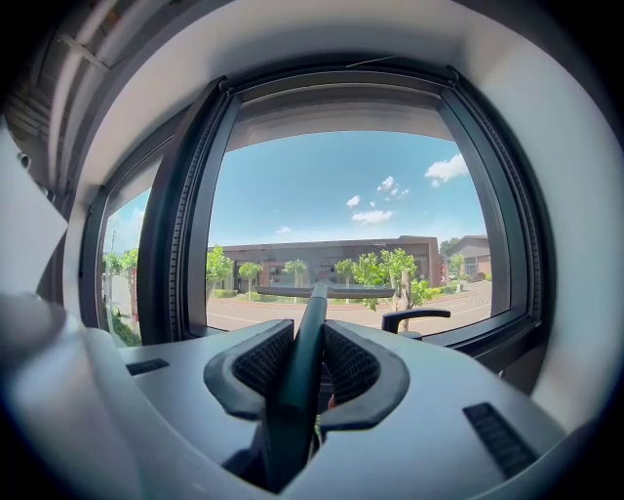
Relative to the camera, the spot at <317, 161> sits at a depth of 40.3 centimetres.
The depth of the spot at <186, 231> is 27.1 centimetres.
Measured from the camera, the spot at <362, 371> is 5.9 centimetres away.
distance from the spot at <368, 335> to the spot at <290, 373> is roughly 5.1 centimetres
